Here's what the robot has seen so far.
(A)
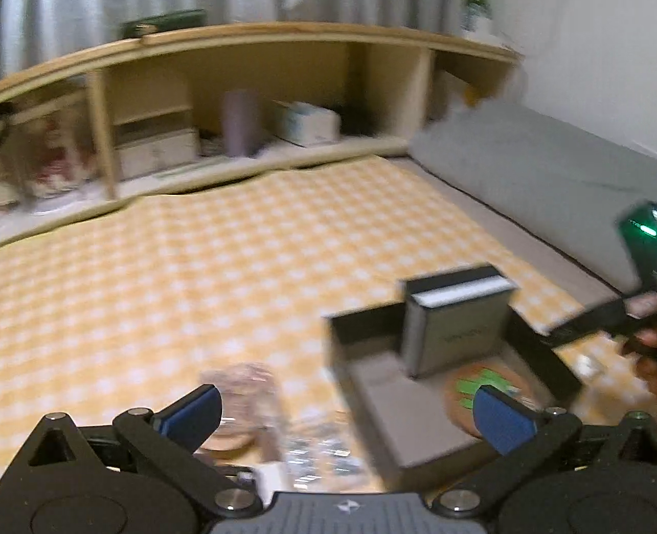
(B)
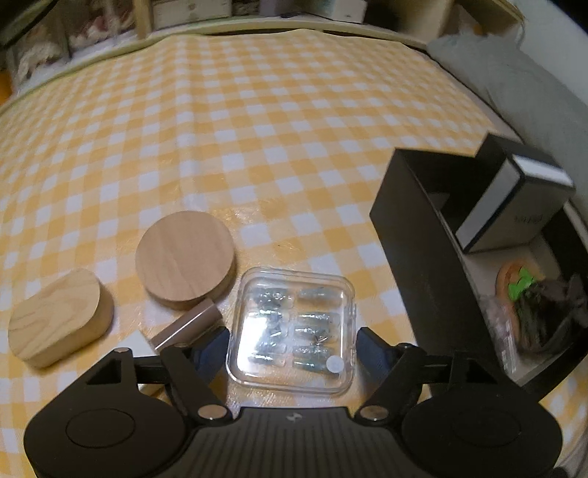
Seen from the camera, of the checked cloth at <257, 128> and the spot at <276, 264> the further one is the checked cloth at <257, 128>.
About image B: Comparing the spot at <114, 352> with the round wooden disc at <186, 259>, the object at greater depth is the round wooden disc at <186, 259>.
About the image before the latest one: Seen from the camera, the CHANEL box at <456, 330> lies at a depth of thirty-six centimetres.
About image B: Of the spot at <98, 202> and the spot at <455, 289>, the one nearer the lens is the spot at <455, 289>.
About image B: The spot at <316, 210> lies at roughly twenty-two centimetres from the camera.
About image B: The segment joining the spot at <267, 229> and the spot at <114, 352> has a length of fourteen centimetres.
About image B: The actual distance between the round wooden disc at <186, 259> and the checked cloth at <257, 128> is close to seventeen centimetres.
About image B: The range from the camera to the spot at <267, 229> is twenty centimetres.
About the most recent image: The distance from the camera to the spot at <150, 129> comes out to twenty-four centimetres.
